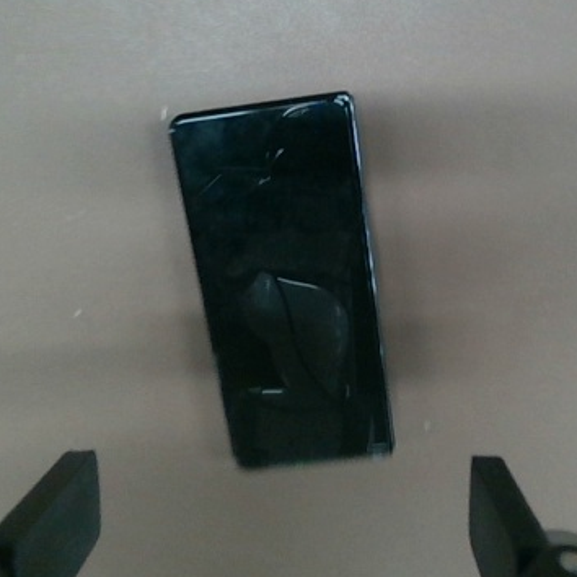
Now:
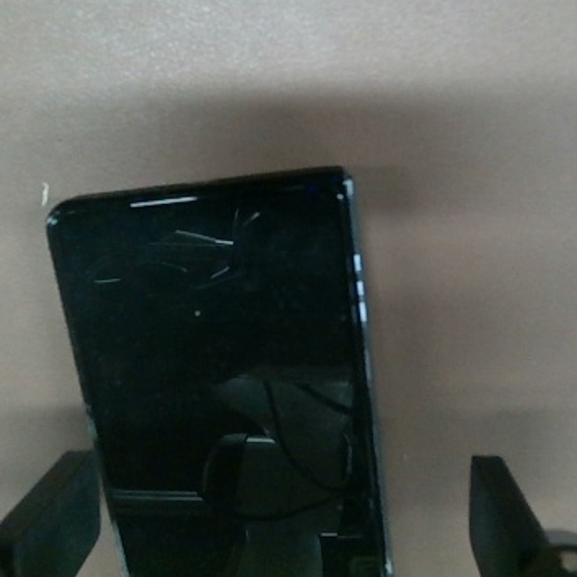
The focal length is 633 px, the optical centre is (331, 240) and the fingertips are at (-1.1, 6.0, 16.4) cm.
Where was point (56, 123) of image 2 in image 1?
[172, 68]
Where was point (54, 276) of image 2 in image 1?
[176, 178]
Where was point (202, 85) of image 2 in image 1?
[261, 44]
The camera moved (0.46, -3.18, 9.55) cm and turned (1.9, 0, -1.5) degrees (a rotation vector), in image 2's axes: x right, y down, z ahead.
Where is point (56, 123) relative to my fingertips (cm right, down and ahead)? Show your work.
Same point in image 1: (172, 68)
Lens distortion: small
With the camera's turn undone = (172, 68) rotated by (-1.9, 0, 1.5) degrees = (178, 86)
Shift in x = 178 - 56 = 122 px
Pixels from centre = 178 - 331 = -153 px
Depth = (focal length × move right - pixels from centre × move ahead) / shift = (633 × 0.46 - (-153) × 9.55) / 122 = (291.18 - (-1461.15)) / 122 = 1752.33 / 122 = 14.4 cm
Right of the camera = (x - centre x) × depth / focal length = (56 - 331) × 14.4 / 633 = -6.3 cm
Down from the camera = (y - centre y) × depth / focal length = (123 - 240) × 14.4 / 633 = -2.7 cm
From the fingertips = (right, down, depth) - fingertips = (-6.3, -2.7, 14.4) - (-1.1, 6.0, 16.4) = (-5.2, -8.7, -2.0) cm
Between the fingers? no
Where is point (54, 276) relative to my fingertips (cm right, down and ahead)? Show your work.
Same point in image 1: (176, 178)
Lens distortion: small
With the camera's turn undone = (176, 178) rotated by (-1.9, 0, 1.5) degrees = (178, 195)
Shift in x = 178 - 54 = 124 px
Pixels from centre = 178 - 331 = -153 px
Depth = (focal length × move right - pixels from centre × move ahead) / shift = (633 × 0.46 - (-153) × 9.55) / 124 = (291.18 - (-1461.15)) / 124 = 1752.33 / 124 = 14.1 cm
Right of the camera = (x - centre x) × depth / focal length = (54 - 331) × 14.1 / 633 = -6.2 cm
Down from the camera = (y - centre y) × depth / focal length = (276 - 240) × 14.1 / 633 = 0.8 cm
From the fingertips = (right, down, depth) - fingertips = (-6.2, 0.8, 14.1) - (-1.1, 6.0, 16.4) = (-5.1, -5.2, -2.3) cm
Between the fingers? no
